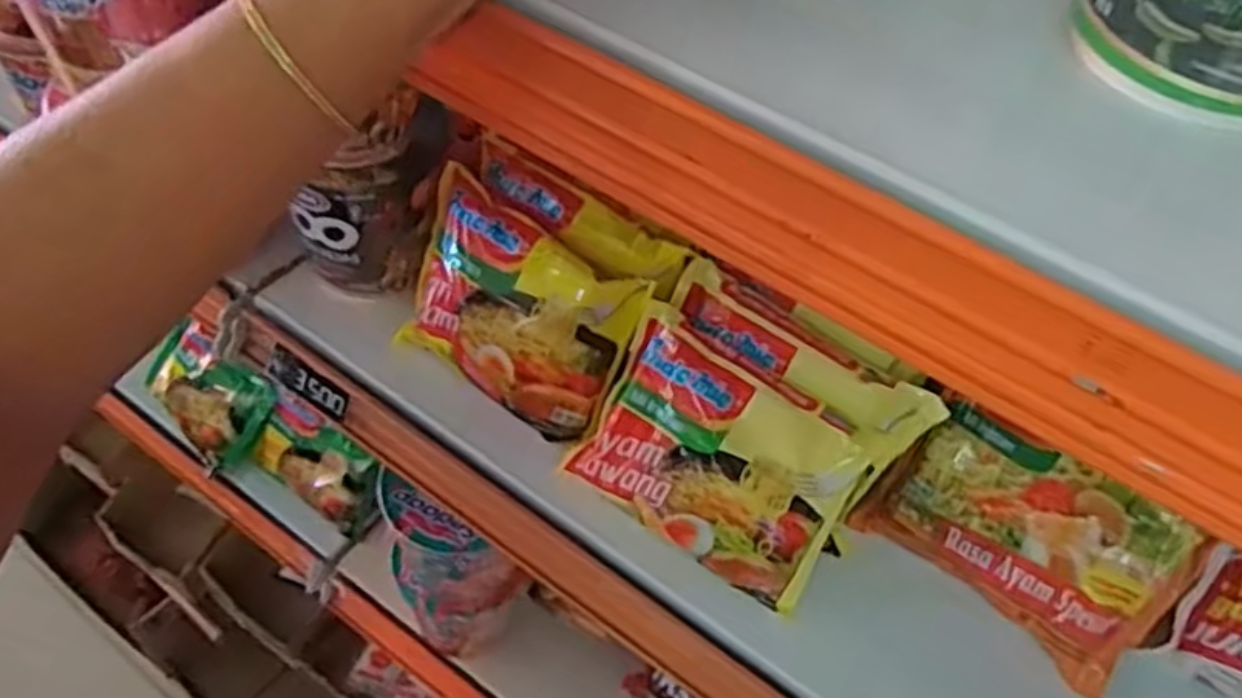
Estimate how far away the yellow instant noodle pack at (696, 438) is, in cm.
48.5
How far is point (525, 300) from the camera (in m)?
0.511
